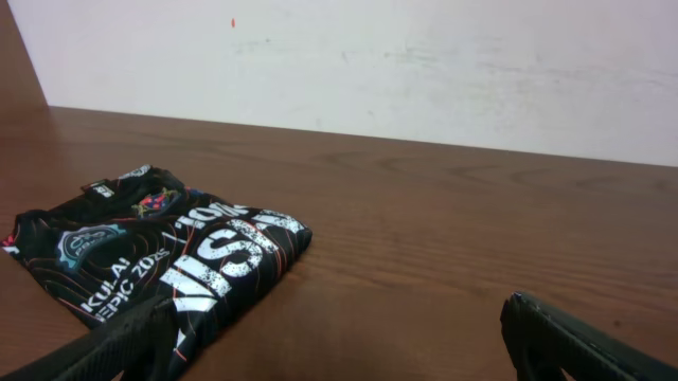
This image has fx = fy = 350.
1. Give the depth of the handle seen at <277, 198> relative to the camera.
Not in this picture.
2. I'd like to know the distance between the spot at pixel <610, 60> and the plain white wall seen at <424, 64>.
About 28.5 cm.
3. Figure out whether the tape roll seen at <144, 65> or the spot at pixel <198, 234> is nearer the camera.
Not in view.
